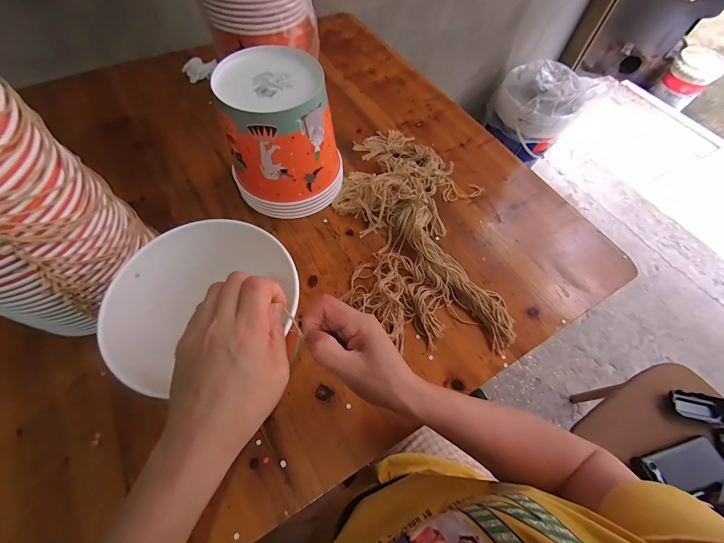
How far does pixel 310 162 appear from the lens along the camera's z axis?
41.4 centimetres

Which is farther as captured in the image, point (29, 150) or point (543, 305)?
point (543, 305)

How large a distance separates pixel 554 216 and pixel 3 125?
627 millimetres

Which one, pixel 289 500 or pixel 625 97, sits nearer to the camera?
pixel 289 500

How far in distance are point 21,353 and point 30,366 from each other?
2.1cm

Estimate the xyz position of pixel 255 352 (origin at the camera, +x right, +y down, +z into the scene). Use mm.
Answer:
(-73, 55, 215)

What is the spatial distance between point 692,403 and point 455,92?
43.88 inches

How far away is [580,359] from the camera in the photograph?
3.516ft

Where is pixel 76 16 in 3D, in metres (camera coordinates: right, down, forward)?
(-0.510, -0.455, 0.561)

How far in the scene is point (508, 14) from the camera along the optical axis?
105.9 cm

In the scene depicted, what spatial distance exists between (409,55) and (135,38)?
0.701m

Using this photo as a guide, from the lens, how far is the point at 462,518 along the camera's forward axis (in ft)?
0.802

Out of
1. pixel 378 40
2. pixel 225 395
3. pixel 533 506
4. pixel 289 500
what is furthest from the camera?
pixel 378 40

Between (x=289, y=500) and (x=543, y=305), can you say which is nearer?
(x=289, y=500)

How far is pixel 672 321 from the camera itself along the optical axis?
3.686 ft

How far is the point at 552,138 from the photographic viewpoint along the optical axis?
1.195 metres

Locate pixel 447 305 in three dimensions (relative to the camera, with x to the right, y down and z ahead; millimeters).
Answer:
(114, 45, 419)

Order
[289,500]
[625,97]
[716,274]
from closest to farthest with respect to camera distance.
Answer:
1. [289,500]
2. [716,274]
3. [625,97]

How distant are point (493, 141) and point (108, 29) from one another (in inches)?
29.47

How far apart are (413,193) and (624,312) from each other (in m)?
1.165

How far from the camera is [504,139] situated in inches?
48.49

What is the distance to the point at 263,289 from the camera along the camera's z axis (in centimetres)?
23.4

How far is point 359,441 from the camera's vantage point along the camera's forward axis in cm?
34.5
